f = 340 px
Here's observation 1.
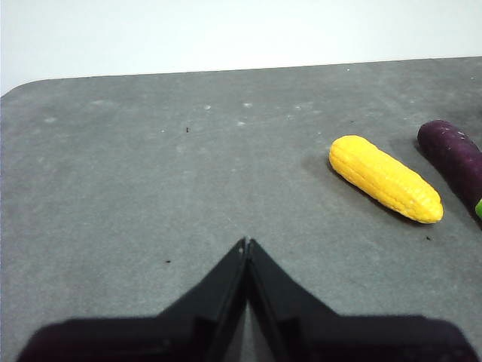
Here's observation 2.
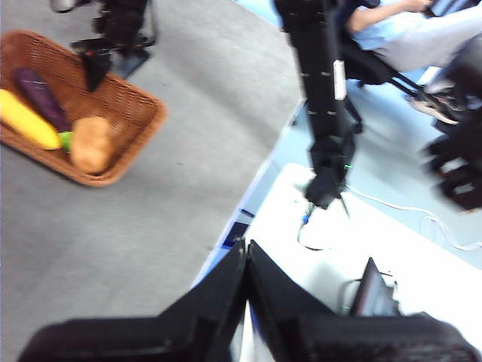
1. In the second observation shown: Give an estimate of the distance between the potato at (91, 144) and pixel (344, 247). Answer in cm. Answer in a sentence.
The distance is about 46.1cm.
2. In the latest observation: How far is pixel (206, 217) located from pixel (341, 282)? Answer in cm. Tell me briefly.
Approximately 25.8cm.
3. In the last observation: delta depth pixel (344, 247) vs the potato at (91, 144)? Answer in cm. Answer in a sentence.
I'd say 11.7cm.
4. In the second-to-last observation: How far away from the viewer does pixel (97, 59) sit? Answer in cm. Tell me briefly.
Roughly 66.6cm from the viewpoint.
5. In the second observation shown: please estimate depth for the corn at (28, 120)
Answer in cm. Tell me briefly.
Estimated at 51.2cm.
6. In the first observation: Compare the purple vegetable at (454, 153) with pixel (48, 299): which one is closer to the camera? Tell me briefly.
Pixel (48, 299), it seems.
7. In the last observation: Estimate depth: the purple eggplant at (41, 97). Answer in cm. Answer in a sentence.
I'd say 55.1cm.
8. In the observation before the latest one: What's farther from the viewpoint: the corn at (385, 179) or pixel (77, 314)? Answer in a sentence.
I think the corn at (385, 179).
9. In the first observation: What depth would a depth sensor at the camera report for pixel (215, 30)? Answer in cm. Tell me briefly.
About 65.5cm.
